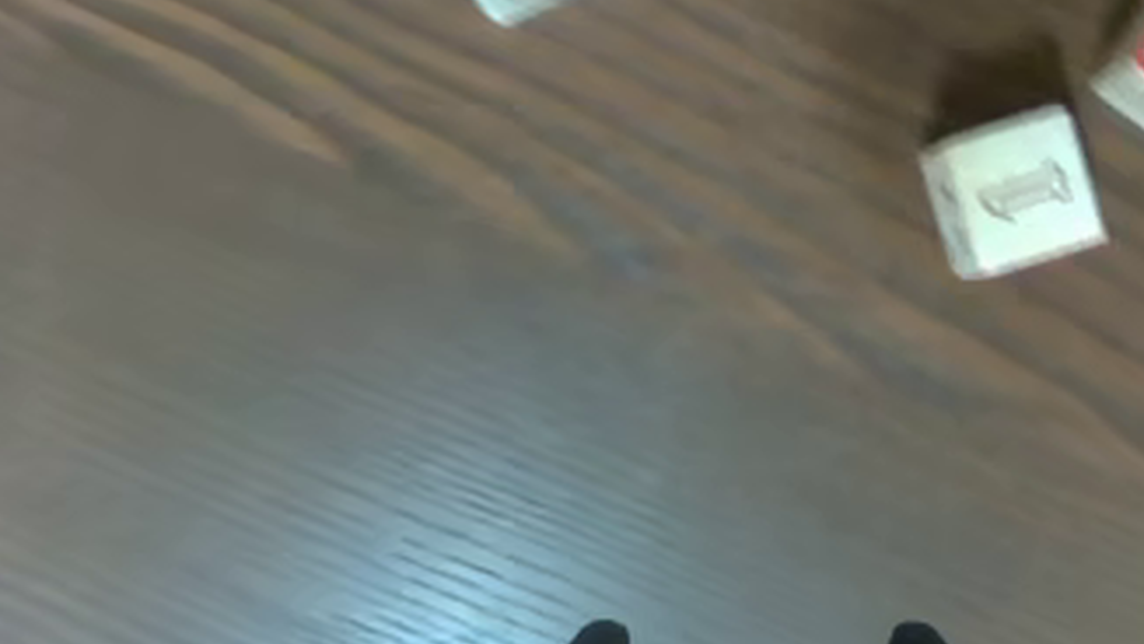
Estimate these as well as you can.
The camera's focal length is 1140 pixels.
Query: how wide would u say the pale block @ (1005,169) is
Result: 34 mm
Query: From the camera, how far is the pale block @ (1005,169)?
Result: 249 mm
